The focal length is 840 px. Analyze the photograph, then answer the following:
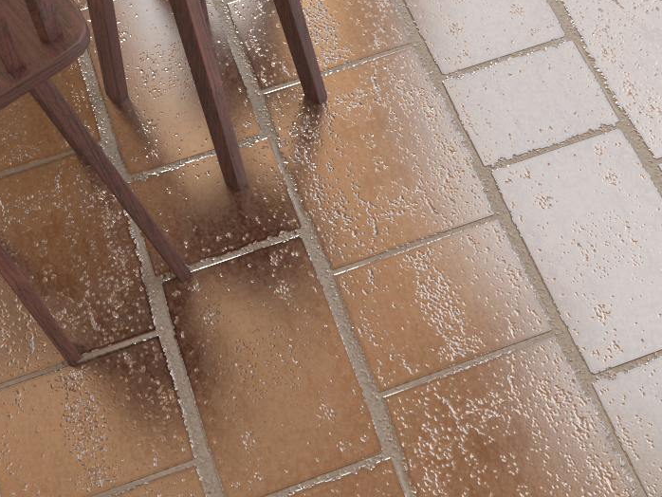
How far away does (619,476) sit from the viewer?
173 centimetres

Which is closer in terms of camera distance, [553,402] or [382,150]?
[553,402]

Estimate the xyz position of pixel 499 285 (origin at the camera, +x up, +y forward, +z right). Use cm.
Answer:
(-8, 190, 38)

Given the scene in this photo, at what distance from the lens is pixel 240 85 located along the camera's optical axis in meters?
2.12

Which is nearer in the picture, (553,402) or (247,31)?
(553,402)

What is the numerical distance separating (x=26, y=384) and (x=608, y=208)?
1377 mm

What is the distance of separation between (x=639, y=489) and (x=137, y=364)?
3.56ft

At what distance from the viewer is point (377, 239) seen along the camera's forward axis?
195cm

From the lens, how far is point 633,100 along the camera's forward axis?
209 centimetres

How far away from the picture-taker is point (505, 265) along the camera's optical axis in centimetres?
192

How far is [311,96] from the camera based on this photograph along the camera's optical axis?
208cm

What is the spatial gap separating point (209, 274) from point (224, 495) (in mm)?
493

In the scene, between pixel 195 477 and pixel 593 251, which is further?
pixel 593 251

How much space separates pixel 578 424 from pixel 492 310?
0.30 metres

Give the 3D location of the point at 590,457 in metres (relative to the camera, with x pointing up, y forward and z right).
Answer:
(-0.43, 1.75, 0.54)

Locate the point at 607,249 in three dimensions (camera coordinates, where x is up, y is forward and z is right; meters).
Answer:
(0.00, 1.93, 0.63)

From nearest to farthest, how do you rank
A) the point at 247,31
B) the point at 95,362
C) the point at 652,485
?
the point at 652,485 → the point at 95,362 → the point at 247,31

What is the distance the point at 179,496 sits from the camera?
1.73m

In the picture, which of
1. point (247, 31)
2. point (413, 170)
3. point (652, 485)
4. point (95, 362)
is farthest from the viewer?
point (247, 31)

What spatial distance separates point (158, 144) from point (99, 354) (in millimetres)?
538

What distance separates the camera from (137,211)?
1628 millimetres

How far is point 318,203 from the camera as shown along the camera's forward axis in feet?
6.52

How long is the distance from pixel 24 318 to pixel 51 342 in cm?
9
